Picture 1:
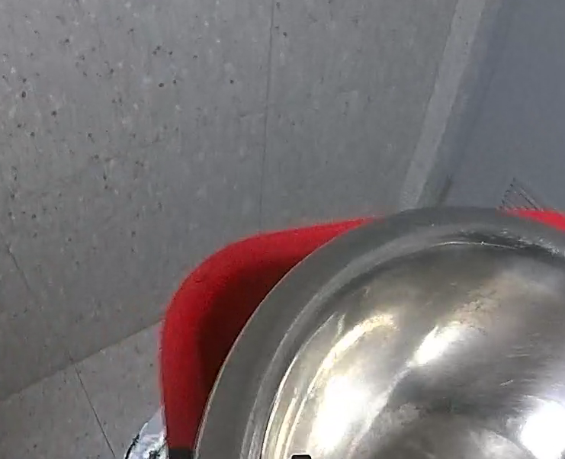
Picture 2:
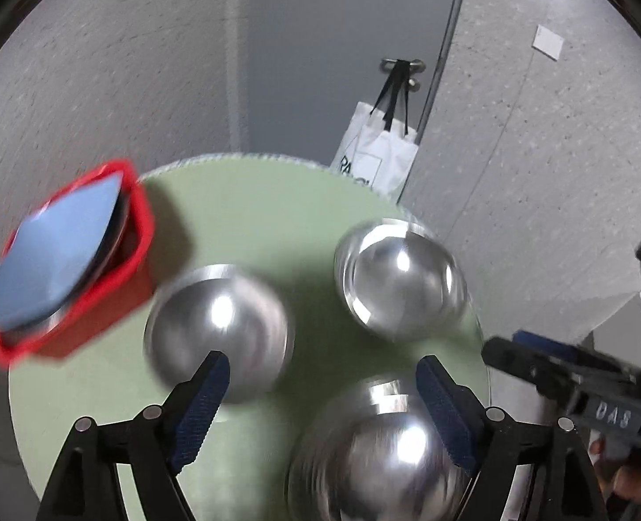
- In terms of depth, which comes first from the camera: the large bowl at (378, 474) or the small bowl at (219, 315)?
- the large bowl
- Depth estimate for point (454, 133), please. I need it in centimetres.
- roughly 68.3cm
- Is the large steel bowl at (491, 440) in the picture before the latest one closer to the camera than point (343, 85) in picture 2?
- yes
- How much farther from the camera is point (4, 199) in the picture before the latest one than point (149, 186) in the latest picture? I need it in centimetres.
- 26.4cm
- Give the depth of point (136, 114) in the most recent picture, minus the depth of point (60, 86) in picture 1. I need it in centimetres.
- 11.9cm
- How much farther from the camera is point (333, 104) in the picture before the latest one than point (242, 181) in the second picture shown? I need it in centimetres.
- 50.4cm
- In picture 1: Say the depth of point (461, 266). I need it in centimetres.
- roughly 16.5cm
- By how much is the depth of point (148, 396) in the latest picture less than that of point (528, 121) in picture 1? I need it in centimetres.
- 77.1cm
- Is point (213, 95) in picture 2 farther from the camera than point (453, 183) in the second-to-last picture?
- no
